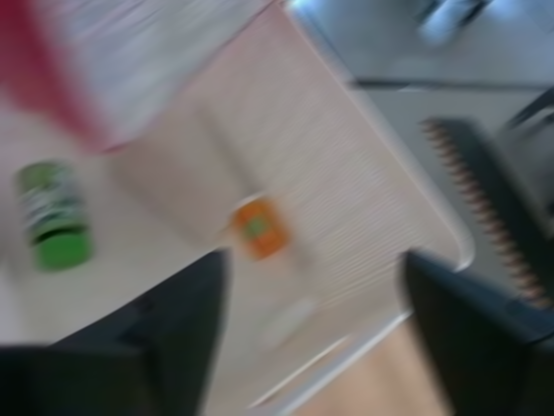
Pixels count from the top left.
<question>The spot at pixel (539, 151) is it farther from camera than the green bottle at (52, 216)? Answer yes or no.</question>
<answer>yes</answer>
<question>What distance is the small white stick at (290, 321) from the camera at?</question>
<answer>0.413 meters</answer>
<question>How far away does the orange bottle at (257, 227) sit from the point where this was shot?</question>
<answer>0.435 meters</answer>
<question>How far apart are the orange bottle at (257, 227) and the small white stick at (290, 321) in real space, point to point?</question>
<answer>0.111 meters</answer>
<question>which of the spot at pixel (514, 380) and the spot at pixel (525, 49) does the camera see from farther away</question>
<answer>the spot at pixel (525, 49)</answer>
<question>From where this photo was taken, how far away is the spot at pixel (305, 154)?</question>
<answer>0.389 meters</answer>
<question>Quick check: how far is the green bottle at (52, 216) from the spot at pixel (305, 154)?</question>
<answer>0.244 meters</answer>
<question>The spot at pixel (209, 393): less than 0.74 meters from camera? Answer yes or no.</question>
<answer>yes</answer>
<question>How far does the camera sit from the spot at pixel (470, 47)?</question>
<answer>3.021 meters</answer>
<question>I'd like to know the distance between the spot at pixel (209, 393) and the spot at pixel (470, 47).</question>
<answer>3.475 meters</answer>
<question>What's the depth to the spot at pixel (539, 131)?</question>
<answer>2.738 meters</answer>
